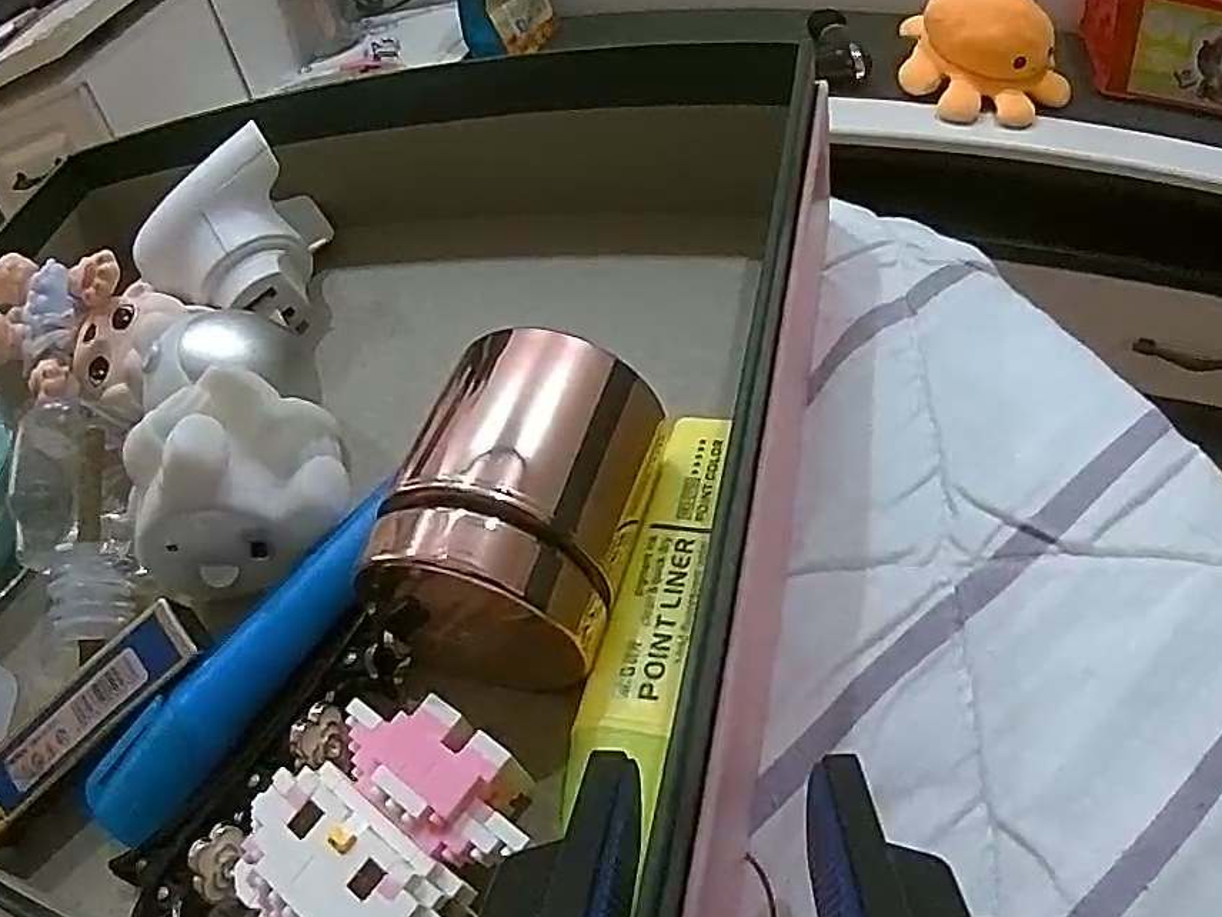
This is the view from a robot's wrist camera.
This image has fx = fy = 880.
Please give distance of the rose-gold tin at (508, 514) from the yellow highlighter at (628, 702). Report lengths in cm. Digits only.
3.7
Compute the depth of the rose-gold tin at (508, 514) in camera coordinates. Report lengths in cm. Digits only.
13.9
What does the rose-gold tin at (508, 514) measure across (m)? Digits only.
0.042
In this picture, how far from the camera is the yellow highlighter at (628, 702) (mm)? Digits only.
146
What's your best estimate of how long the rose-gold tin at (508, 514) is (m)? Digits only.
0.066
